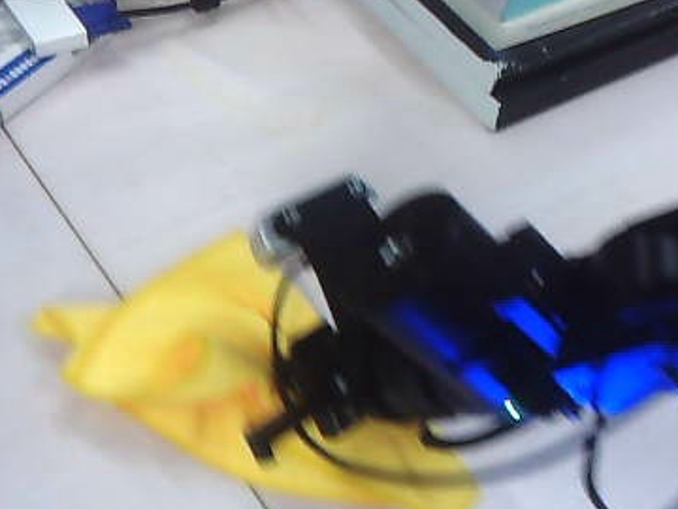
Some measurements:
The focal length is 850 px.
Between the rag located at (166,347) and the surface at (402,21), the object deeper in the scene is the surface at (402,21).
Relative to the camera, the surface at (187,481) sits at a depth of 47.7 centimeters.
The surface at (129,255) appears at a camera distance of 57.1 centimeters.
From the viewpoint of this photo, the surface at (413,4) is 71.2 centimeters away.
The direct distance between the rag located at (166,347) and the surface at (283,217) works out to 11.3 centimeters.
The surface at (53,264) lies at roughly 56.0 centimeters from the camera.
